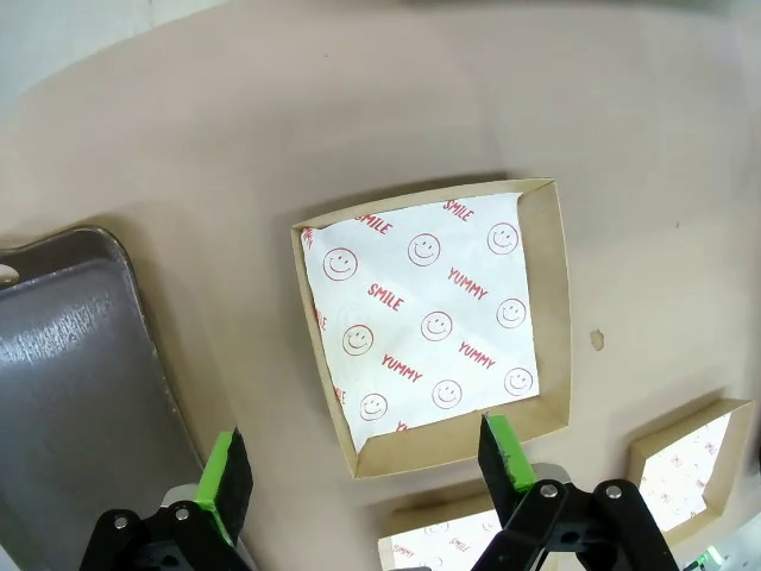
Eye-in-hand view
### Edge to edge, how wide is the cardboard box at (x=447, y=440)? No need to be exact. Reply in plain English.
Looks like 0.14 meters.

